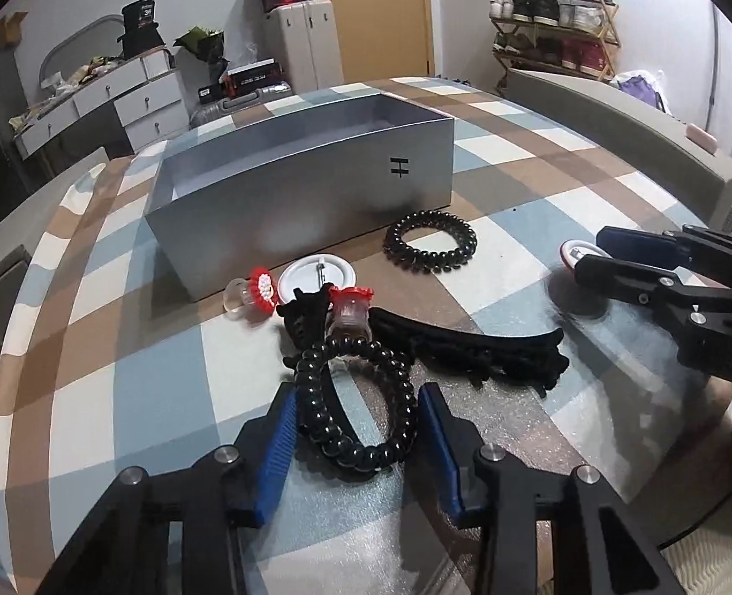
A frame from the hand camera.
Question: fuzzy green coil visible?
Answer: no

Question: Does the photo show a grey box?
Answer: yes

